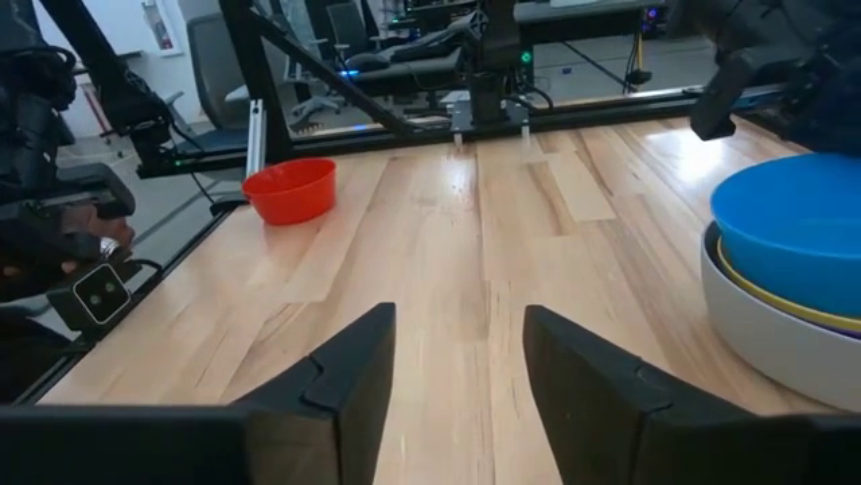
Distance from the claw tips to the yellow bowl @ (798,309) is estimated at 20.5 cm.
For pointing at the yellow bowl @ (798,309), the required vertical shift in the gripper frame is down.
